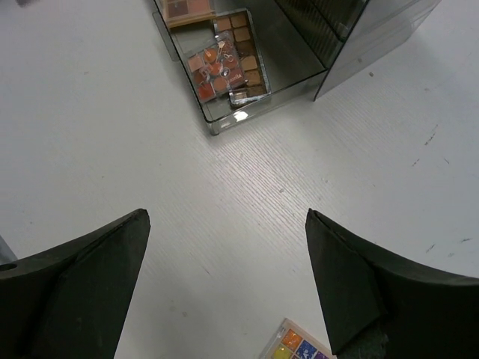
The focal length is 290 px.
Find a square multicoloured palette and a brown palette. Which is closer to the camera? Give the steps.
Square multicoloured palette: at (292, 343), depth ≈ 32.1 cm
Brown palette: at (180, 13), depth ≈ 37.3 cm
Comparison: 32.1 < 37.3
Answer: square multicoloured palette
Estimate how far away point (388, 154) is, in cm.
36.4
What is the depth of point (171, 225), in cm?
34.7
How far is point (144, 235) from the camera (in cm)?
14.4
